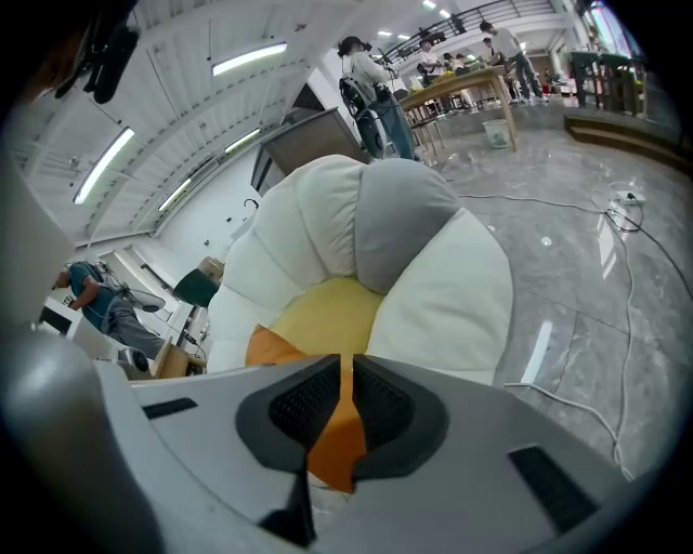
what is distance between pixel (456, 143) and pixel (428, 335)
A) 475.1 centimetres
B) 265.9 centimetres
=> B) 265.9 centimetres
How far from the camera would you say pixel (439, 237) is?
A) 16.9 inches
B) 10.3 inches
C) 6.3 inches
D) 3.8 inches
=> B) 10.3 inches
